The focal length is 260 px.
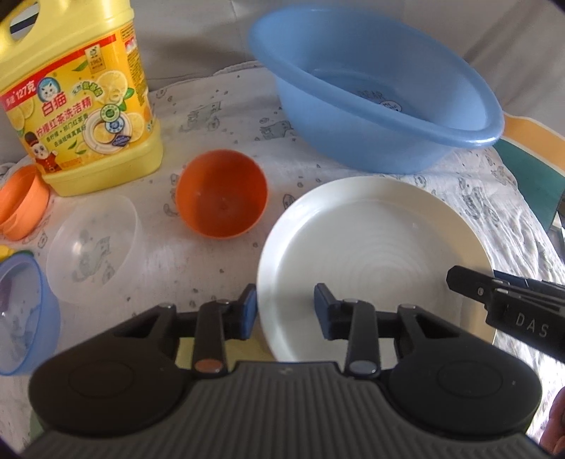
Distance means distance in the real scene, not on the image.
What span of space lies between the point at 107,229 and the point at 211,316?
0.568 ft

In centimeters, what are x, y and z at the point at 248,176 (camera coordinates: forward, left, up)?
(19.1, 2.7, 3.7)

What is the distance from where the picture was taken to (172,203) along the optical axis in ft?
0.701

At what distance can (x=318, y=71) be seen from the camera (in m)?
0.313

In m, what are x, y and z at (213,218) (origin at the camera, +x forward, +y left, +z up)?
(0.192, 0.053, 0.006)

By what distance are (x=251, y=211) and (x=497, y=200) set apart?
28.7 cm

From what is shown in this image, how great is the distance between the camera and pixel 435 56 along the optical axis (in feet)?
0.820

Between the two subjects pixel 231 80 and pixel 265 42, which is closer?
pixel 265 42

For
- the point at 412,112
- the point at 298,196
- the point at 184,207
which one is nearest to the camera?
the point at 184,207

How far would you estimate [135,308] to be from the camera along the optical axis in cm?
16.3

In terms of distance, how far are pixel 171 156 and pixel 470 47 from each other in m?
0.475

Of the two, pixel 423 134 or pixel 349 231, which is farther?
pixel 349 231

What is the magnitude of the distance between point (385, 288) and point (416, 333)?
10.0 cm

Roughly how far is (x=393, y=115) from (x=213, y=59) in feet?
0.842

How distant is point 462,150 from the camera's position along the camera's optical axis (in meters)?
0.275

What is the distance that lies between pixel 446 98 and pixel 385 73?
0.321 ft

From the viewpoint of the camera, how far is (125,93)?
0.534 ft

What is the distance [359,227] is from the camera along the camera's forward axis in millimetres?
186

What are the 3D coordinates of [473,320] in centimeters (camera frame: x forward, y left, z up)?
(14.1, -13.3, -6.6)

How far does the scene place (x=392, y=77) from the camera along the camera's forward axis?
1.019 ft

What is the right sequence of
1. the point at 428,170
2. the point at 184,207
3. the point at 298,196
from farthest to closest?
the point at 428,170 > the point at 298,196 > the point at 184,207

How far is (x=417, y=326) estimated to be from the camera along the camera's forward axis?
7.8 centimetres

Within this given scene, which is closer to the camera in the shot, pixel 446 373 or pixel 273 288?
pixel 446 373
